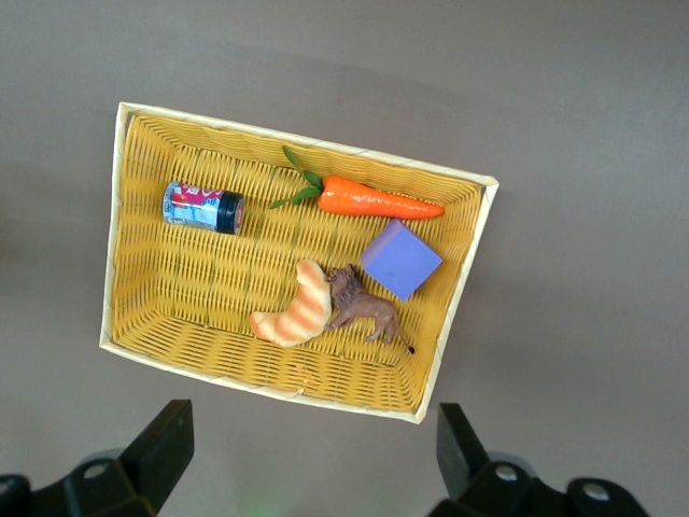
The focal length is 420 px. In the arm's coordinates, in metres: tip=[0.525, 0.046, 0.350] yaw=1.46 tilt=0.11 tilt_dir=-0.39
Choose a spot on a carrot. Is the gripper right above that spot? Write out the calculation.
Carrot: at (342, 196)
Going straight down, the gripper lands at: (344, 245)
Gap right in the picture ≈ 0.000 m
Gap up in the picture ≈ 0.060 m
Picture right, in the arm's axes = (cos(yaw), sin(yaw)) = (cos(1.46), sin(1.46)) = (0.111, 0.994)
Picture up, in the arm's axes = (-sin(yaw), cos(yaw)) = (-0.994, 0.111)
Move = gap right · picture right + gap up · picture up = 0.000 · (0.111, 0.994) + 0.060 · (-0.994, 0.111) = (-0.060, 0.007) m
Goal = tip + move = (0.525, 0.046) + (-0.060, 0.007) = (0.465, 0.053) m
Distance to move = √((-0.060)² + 0.007²) = 0.060 m
Lined up (within 0.02 m)? 0.060 ≥ 0.02, so no
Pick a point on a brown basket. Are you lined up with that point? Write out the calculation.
Brown basket: at (185, 285)
Going straight down, the gripper lands at: (344, 245)
Gap right in the picture ≈ -0.198 m
Gap up in the picture ≈ -0.051 m
Picture right, in the arm's axes = (cos(yaw), sin(yaw)) = (cos(1.46), sin(1.46)) = (0.111, 0.994)
Picture up, in the arm's axes = (-sin(yaw), cos(yaw)) = (-0.994, 0.111)
Move = gap right · picture right + gap up · picture up = -0.198 · (0.111, 0.994) + (-0.051) · (-0.994, 0.111) = (0.029, -0.202) m
Goal = tip + move = (0.525, 0.046) + (0.029, -0.202) = (0.554, -0.156) m
Distance to move = √(0.029² + (-0.202)²) = 0.204 m
Lined up (within 0.02 m)? 0.204 ≥ 0.02, so no
